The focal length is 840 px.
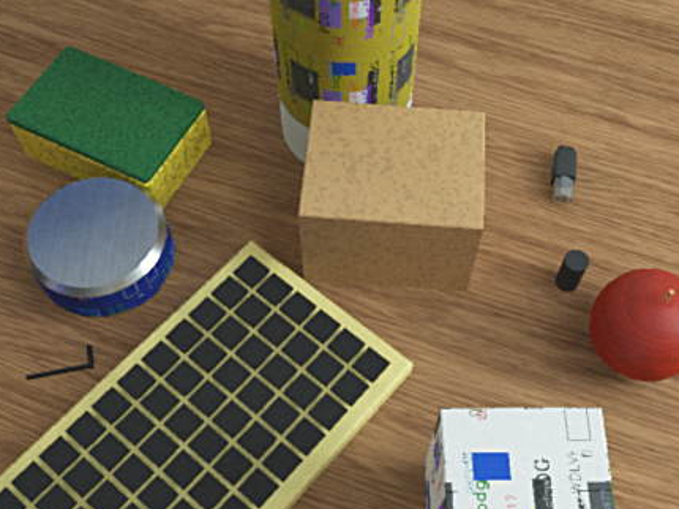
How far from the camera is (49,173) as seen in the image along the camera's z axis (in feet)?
1.879

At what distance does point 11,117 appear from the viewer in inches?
21.46

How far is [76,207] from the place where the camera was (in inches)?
20.32

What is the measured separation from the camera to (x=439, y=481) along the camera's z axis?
39.3 cm

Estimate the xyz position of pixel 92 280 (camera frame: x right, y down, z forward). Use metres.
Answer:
(-0.142, 0.016, 0.490)

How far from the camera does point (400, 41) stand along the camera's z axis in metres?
0.484

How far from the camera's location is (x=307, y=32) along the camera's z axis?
0.468 metres

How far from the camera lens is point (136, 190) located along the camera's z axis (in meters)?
0.522

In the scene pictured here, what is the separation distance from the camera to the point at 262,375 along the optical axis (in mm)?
478

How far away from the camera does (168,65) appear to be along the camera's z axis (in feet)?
2.036

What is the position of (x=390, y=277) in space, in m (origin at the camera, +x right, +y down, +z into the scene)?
(0.032, 0.014, 0.516)

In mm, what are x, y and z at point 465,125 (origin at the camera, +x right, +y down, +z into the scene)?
(74, -75, 497)
